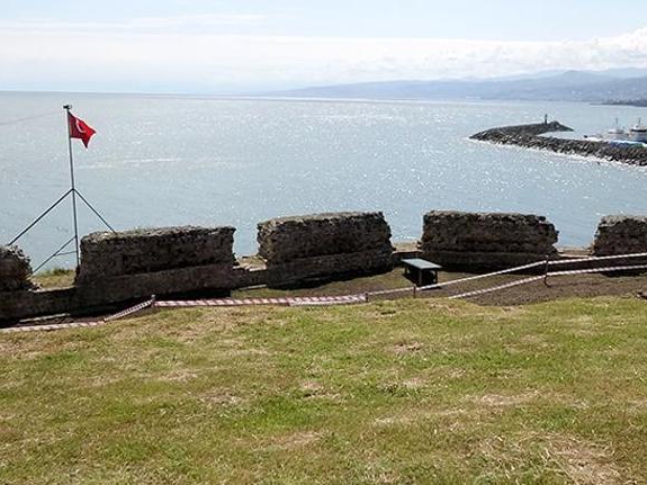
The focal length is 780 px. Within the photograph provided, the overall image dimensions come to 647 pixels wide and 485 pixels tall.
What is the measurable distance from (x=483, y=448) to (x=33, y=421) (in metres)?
5.35

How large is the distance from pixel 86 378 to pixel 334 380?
11.9ft

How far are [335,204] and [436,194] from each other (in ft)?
36.3

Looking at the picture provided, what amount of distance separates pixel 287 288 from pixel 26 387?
8818 millimetres

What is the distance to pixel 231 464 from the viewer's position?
8.03 meters

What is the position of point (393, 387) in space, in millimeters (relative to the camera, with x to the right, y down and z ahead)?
(915, 1903, 10172)

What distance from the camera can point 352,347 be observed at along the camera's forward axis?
40.4 feet

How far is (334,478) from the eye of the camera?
300 inches

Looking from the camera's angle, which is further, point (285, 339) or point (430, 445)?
point (285, 339)

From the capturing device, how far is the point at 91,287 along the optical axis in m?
17.6

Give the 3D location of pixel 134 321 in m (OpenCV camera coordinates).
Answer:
(-3.55, 1.48, 14.80)

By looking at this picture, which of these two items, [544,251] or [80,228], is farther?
[80,228]

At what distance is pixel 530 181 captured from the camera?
228 feet

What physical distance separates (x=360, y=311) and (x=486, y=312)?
8.04 feet

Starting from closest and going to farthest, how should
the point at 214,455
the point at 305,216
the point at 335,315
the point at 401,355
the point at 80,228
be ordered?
the point at 214,455, the point at 401,355, the point at 335,315, the point at 305,216, the point at 80,228

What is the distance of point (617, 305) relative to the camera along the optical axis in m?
15.0

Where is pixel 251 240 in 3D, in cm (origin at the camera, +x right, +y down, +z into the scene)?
(-356, -11, 3883)

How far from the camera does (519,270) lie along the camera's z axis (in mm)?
20580

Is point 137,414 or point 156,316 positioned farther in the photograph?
point 156,316

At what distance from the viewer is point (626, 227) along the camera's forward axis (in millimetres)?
20664

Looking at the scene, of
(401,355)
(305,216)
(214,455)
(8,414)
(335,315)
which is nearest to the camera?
(214,455)

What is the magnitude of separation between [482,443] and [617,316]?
677 cm

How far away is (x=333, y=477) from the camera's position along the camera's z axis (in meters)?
7.64
